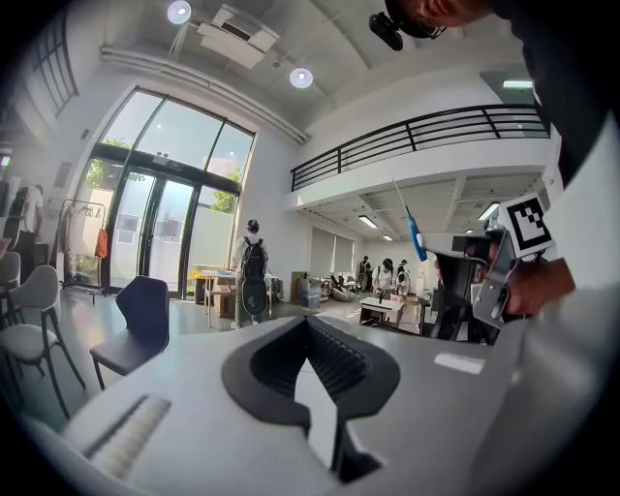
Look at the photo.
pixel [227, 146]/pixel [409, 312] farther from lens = pixel [409, 312]
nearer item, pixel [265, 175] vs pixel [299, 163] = pixel [265, 175]
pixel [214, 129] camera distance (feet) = 8.8
